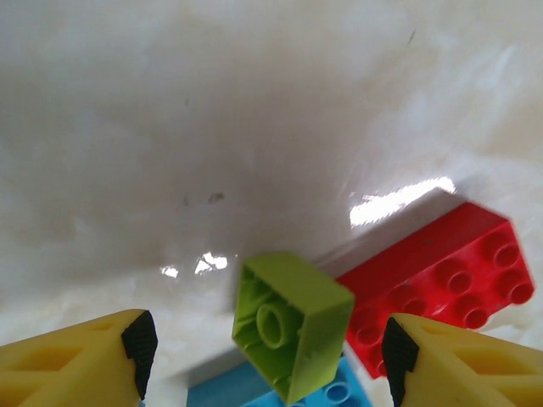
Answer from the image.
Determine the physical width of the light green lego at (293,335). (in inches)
1.4 in.

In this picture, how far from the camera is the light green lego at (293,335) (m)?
0.096 m.

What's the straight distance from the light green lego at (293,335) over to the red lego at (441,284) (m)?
0.049 m.

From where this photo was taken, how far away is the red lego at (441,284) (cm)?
10.3 cm.

